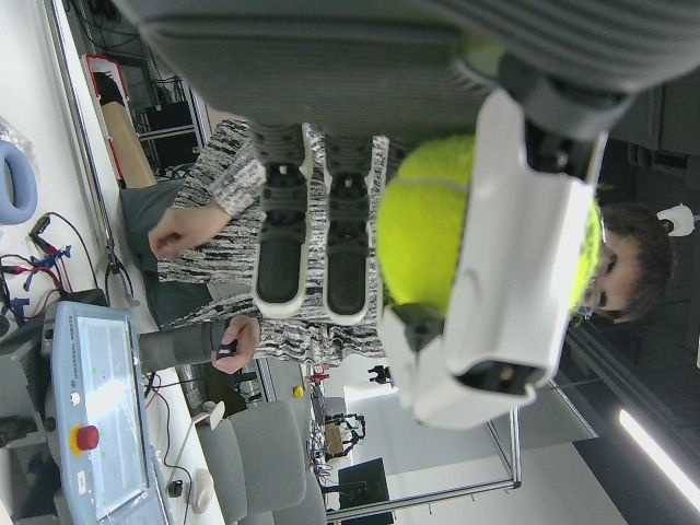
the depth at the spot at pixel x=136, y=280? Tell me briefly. The spot at pixel x=136, y=280 sits about 119.8 cm away.
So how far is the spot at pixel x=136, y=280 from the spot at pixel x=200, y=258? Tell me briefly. The distance is about 23.3 cm.
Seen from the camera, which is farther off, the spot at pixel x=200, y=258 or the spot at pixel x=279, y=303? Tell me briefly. My answer is the spot at pixel x=200, y=258.
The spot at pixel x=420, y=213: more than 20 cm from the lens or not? No
